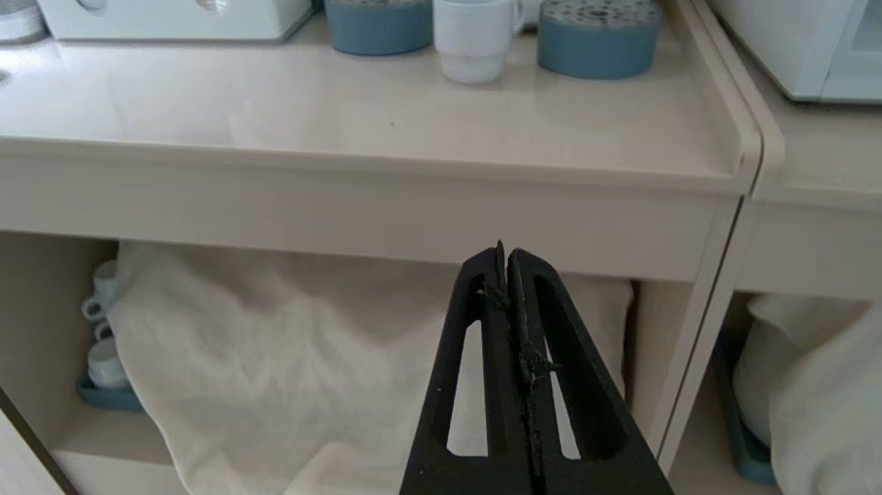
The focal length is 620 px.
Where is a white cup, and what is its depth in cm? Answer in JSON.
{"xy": [478, 9], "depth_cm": 53.0}
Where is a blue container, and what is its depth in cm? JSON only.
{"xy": [601, 26], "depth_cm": 55.9}
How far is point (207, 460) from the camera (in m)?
0.826
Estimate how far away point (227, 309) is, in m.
0.813
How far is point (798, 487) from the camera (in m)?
0.756
